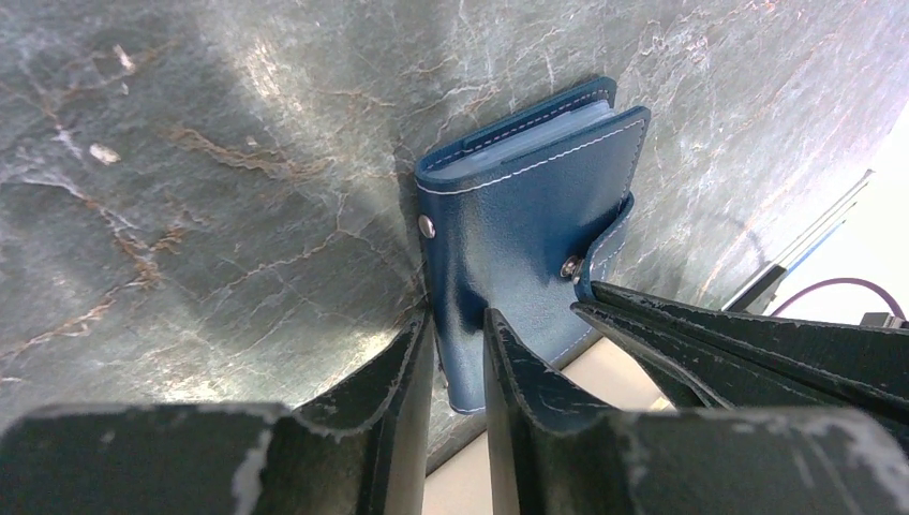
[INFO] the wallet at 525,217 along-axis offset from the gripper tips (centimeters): 1.3
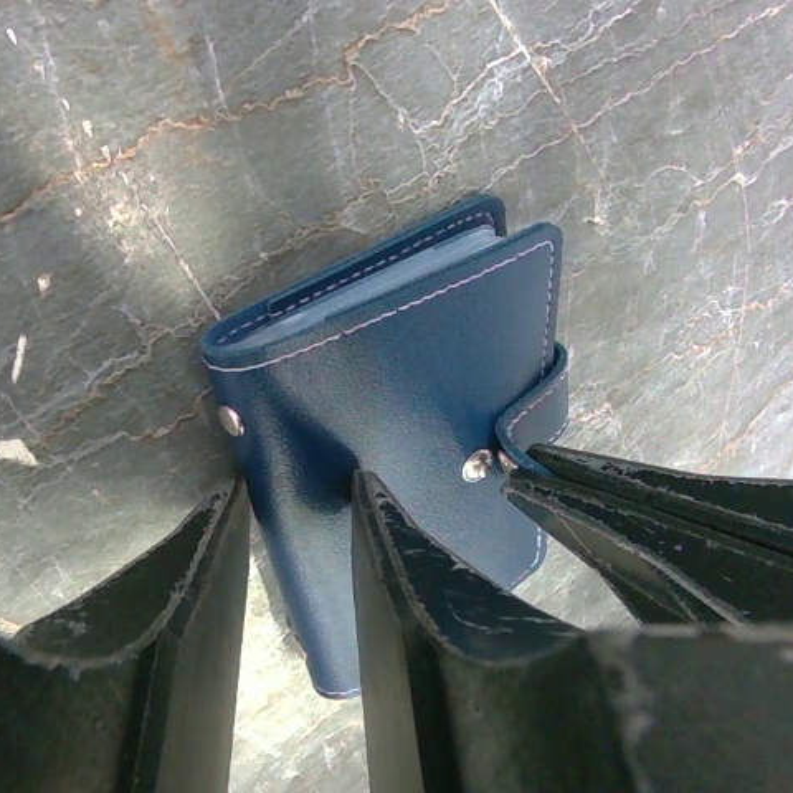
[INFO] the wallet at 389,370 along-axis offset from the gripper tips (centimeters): 1.1
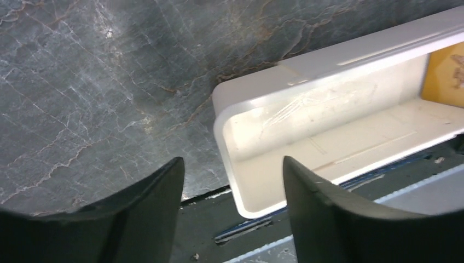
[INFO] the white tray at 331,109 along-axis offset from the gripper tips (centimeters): 7.9
